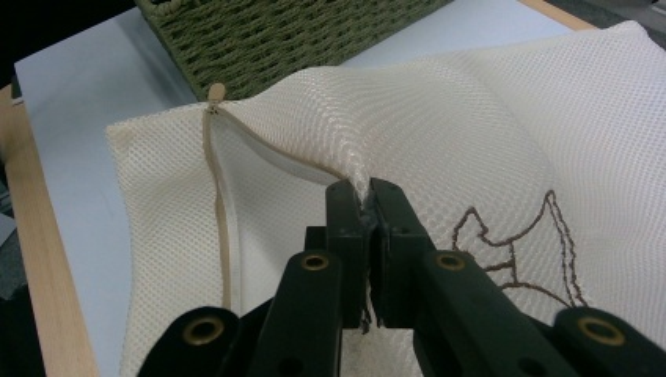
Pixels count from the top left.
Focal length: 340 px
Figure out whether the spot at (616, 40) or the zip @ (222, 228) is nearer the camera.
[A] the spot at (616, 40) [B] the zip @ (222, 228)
[B]
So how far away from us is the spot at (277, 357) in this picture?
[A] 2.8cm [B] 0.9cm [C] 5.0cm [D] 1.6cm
[C]
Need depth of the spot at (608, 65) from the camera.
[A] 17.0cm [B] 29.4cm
[B]
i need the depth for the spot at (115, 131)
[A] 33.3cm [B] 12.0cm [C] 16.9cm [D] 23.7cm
[D]
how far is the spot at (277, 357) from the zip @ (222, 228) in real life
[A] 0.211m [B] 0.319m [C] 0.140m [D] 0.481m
[A]
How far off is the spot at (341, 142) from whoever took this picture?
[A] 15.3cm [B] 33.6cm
[A]
